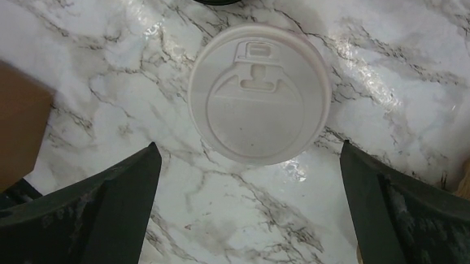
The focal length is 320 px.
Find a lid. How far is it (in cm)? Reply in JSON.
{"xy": [258, 91], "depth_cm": 18.7}
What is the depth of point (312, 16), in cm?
28.4
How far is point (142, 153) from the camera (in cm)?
13.3
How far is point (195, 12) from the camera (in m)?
0.293
